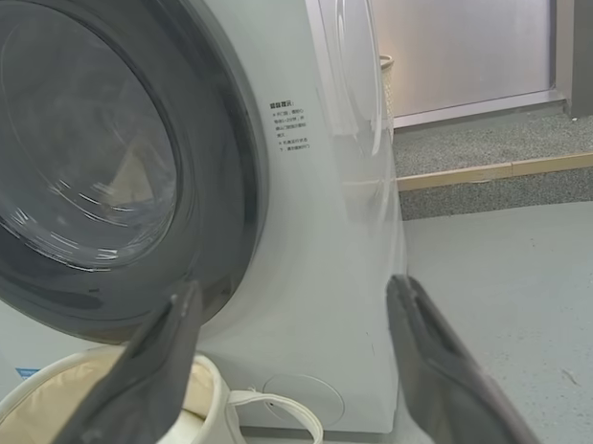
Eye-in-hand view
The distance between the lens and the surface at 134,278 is 21.8 in.
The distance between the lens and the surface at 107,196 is 26.3 in.
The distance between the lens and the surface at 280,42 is 15.7 in.
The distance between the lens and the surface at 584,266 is 34.6 in.
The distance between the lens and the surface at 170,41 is 15.4 in.
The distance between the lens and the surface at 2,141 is 23.1 in.
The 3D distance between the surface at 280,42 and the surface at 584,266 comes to 30.4 in.
